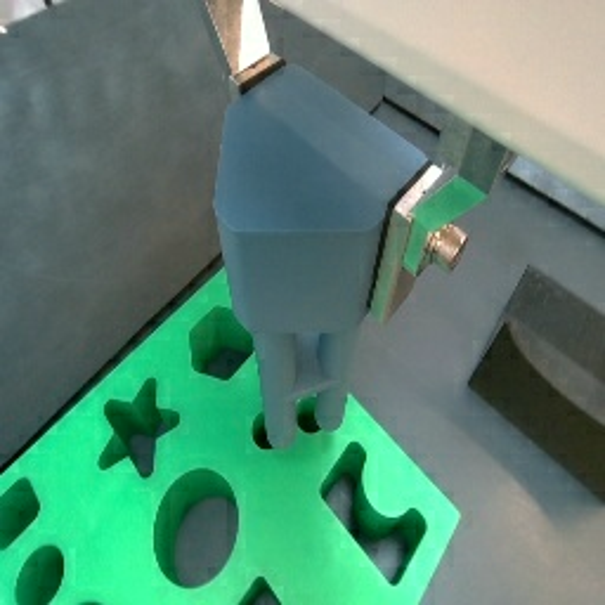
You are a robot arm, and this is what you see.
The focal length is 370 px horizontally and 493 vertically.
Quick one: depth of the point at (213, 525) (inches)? 10.9 in.
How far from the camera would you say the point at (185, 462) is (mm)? 251 mm.
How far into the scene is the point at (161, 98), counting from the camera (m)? 0.359 m.
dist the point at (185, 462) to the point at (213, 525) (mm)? 54 mm.
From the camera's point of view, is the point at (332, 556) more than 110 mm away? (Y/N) Y.
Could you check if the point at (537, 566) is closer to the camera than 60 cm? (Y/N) Y.
